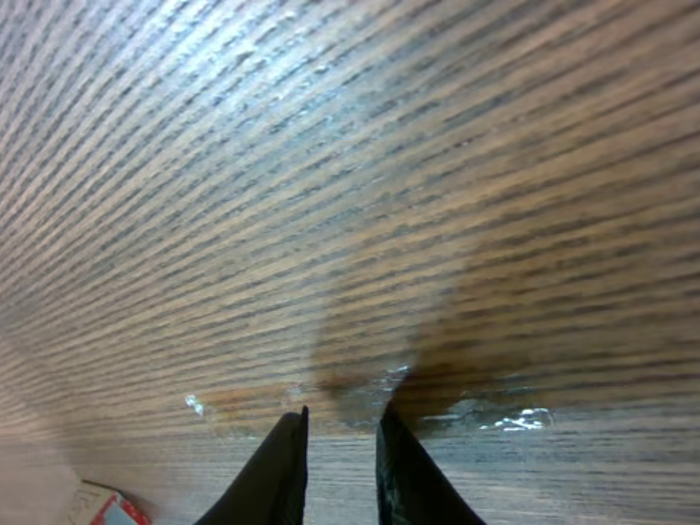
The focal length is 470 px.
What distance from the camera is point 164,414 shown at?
0.14 m

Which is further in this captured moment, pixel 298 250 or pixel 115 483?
pixel 115 483

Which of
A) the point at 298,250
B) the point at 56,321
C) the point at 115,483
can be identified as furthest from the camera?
the point at 115,483

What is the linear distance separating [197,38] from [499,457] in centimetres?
8.6

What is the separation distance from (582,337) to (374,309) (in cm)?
3.1

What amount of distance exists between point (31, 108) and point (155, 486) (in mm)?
153

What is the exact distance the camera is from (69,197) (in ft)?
0.30

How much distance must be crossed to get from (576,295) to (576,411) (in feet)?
0.08

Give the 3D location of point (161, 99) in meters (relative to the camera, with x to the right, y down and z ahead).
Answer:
(-0.028, -0.024, 0.068)

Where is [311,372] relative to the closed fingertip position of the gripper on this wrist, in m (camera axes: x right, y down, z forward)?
(-0.006, -0.012, 0.000)

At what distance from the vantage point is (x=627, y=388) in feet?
0.22

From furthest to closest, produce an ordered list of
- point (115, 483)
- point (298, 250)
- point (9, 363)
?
1. point (115, 483)
2. point (9, 363)
3. point (298, 250)

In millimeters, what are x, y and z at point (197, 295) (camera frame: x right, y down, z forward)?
(-30, 7, 94)

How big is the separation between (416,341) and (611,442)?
0.04m

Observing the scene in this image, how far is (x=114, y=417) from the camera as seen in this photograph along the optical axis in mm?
154

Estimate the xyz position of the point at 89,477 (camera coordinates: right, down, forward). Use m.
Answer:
(-0.119, 0.098, 0.213)

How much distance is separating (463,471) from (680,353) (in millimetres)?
50

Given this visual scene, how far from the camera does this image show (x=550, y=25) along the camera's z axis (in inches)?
1.78

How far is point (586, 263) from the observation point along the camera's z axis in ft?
0.19

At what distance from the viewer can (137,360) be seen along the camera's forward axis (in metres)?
0.12

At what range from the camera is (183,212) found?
0.265 ft

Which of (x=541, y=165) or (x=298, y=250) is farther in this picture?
(x=298, y=250)

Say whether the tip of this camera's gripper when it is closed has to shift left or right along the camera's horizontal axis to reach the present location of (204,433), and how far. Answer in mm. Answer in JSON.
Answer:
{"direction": "left", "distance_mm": 40}

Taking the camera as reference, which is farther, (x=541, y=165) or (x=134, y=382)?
(x=134, y=382)

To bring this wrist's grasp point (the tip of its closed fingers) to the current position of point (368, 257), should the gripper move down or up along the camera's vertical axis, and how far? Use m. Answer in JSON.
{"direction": "up", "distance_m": 0.035}

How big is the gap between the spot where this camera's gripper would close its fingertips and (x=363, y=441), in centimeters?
1.1

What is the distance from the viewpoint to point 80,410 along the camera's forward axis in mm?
161
